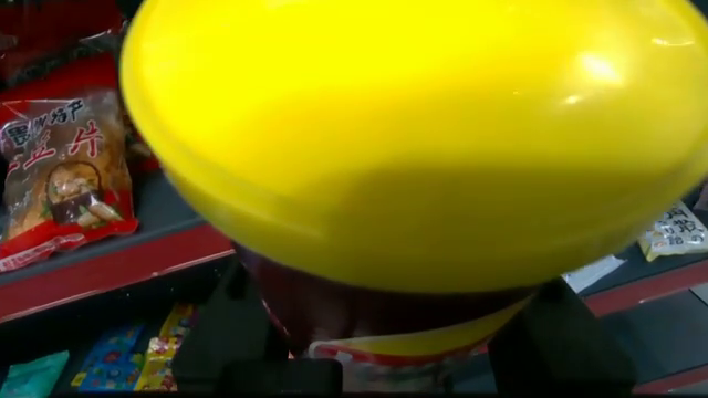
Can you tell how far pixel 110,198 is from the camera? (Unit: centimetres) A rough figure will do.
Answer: 43cm
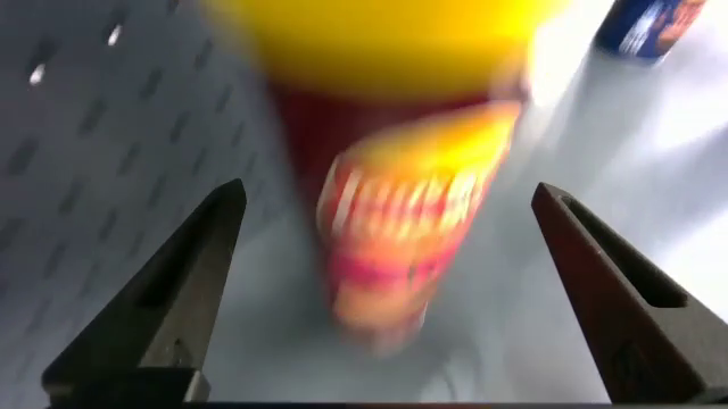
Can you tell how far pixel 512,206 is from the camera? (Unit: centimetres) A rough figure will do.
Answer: 28cm
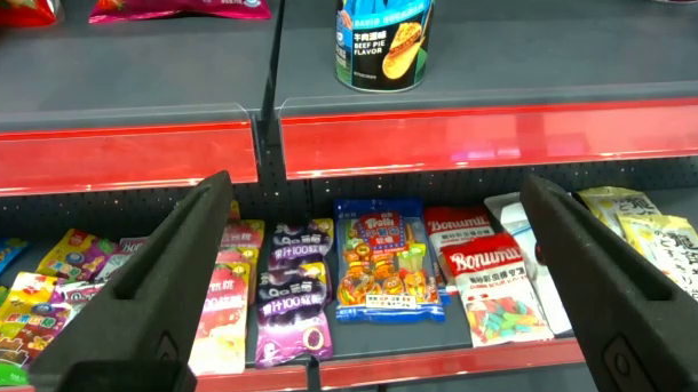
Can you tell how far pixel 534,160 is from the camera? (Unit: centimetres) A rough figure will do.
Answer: 25cm
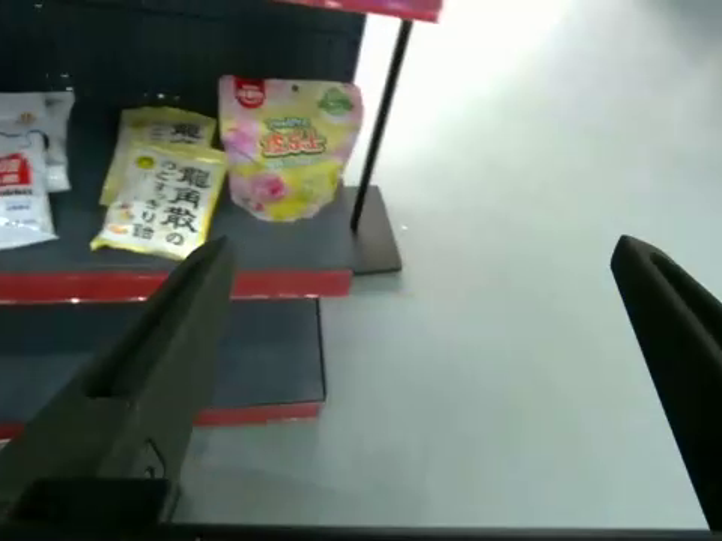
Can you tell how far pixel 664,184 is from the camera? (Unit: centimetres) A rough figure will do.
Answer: 182cm
